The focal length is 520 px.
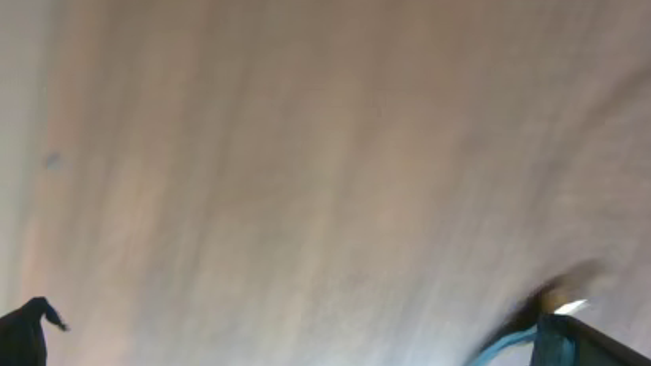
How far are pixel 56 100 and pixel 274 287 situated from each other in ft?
0.934

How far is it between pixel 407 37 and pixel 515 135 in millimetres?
70

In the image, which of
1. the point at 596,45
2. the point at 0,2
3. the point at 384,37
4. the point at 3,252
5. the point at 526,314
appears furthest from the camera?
the point at 3,252

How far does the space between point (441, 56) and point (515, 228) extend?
3.33 inches

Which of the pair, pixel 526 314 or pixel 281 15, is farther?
pixel 281 15

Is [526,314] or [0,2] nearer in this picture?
[526,314]

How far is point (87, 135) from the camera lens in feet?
1.364

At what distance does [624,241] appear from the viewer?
8.06 inches

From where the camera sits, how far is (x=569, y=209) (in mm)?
215

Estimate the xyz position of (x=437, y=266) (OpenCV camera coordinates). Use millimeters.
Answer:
(52, 39, 248)

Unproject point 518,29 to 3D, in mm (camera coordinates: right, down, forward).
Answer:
(82, -66, 220)

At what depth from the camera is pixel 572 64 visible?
210 mm

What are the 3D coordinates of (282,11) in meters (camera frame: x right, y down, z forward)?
(-0.025, -0.099, 0.291)

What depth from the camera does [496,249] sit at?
0.763 feet

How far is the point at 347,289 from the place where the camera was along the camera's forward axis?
278mm

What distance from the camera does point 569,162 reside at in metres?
0.213

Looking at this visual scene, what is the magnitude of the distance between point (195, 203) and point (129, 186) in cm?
7.6

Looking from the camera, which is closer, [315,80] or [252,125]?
[315,80]

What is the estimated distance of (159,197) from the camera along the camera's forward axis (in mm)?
366

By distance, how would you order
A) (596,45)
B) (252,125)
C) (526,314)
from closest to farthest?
1. (596,45)
2. (526,314)
3. (252,125)

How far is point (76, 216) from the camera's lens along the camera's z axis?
43.1 cm

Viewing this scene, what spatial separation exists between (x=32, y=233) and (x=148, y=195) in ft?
0.610

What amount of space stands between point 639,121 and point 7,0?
0.461m
